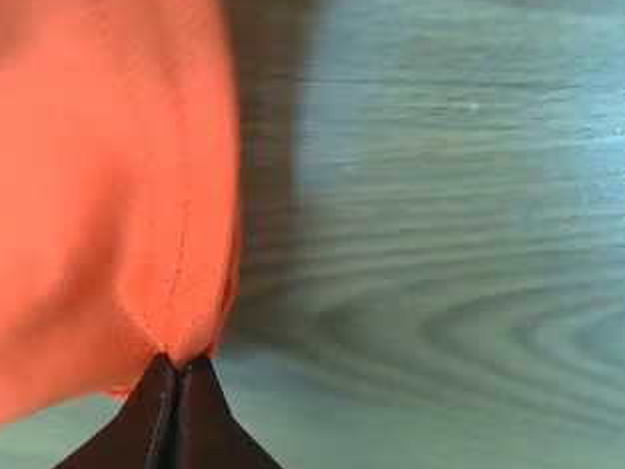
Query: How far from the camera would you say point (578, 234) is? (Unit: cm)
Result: 13.9
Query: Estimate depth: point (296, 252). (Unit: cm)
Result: 15.1
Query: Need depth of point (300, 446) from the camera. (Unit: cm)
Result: 16.7
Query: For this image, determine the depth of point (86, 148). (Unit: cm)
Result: 14.2
